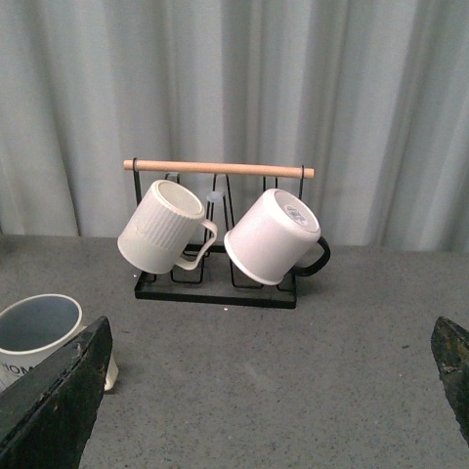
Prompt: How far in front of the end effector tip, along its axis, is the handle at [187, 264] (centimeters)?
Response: 36.1 cm

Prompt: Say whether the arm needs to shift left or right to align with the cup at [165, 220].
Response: left

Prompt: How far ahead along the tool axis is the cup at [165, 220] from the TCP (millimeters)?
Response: 334 mm

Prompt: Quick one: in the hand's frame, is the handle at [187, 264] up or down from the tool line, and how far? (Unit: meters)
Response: 0.222 m down

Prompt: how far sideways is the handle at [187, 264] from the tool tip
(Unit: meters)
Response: 0.070 m left

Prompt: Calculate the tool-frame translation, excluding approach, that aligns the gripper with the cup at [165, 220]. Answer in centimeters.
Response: 8.8 cm left, then 14.2 cm down

